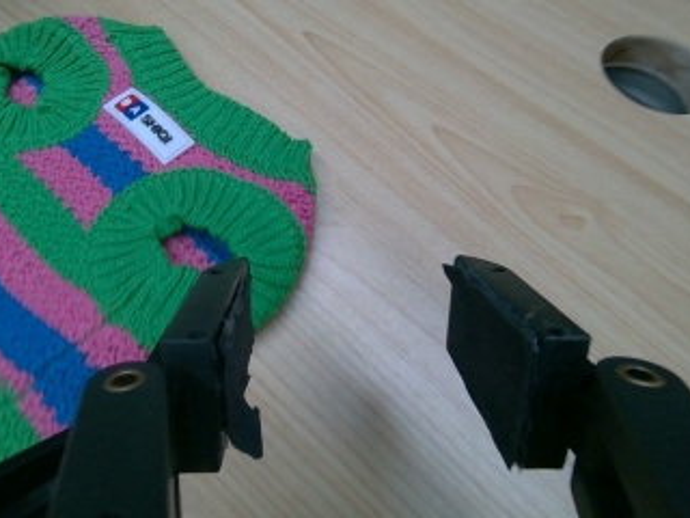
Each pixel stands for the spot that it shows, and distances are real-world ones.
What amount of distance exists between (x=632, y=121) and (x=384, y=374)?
0.148m

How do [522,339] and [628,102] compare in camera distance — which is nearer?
[522,339]

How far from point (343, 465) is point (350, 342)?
0.035 m

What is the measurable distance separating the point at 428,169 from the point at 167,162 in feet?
0.311

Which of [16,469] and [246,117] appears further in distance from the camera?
[246,117]

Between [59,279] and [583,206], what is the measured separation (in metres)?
0.180

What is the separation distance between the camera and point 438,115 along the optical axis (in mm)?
191

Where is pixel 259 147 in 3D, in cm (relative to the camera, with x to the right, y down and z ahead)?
(-3.1, -4.1, 17.0)

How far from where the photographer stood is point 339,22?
21.3cm

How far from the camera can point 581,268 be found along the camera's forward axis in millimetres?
163

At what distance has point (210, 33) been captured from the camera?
0.203 metres

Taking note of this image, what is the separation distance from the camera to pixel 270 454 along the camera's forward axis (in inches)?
5.02

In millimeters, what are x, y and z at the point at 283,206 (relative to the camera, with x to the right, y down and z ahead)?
(-21, -18, 157)

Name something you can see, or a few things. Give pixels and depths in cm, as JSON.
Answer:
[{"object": "white label", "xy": [149, 124], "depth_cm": 16.6}]

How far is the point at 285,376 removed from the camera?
0.138 meters

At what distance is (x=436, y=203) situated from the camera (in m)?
0.171

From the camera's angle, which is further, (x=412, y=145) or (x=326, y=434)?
(x=412, y=145)

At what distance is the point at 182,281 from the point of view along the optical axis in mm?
142
